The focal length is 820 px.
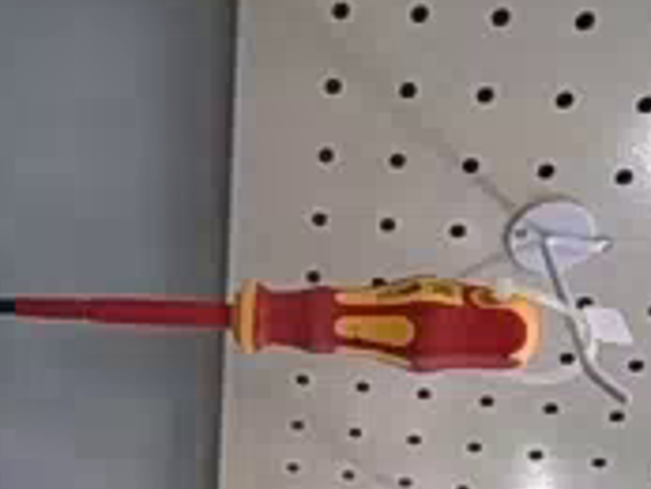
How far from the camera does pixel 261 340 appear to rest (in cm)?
29.1

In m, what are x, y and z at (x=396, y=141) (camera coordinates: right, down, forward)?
(0.027, -0.041, 0.349)

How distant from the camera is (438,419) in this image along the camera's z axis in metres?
0.41

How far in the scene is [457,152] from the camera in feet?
1.15

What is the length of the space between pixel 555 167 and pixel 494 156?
2.4 centimetres

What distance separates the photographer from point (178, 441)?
1.518 feet

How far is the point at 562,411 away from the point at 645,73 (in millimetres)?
158

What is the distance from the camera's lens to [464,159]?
13.83 inches

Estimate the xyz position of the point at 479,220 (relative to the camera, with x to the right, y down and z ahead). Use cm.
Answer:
(6.1, -0.9, 36.3)

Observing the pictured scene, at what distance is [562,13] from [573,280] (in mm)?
112

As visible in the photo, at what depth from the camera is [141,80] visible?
365 millimetres

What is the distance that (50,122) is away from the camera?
0.37 m

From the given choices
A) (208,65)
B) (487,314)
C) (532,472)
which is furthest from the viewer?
(532,472)

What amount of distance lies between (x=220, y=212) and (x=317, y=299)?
122 mm

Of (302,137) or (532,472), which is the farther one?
(532,472)

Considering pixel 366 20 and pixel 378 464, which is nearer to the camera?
pixel 366 20

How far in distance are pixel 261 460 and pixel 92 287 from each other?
129mm

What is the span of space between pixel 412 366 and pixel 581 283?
120mm

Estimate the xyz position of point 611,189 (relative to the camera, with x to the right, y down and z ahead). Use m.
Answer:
(0.110, -0.020, 0.356)

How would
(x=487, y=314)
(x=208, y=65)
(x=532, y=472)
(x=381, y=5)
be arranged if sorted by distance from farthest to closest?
(x=532, y=472), (x=208, y=65), (x=381, y=5), (x=487, y=314)

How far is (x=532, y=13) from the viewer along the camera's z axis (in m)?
0.33

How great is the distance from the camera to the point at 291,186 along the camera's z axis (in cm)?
35.9

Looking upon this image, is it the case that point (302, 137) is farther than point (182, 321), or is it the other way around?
point (302, 137)
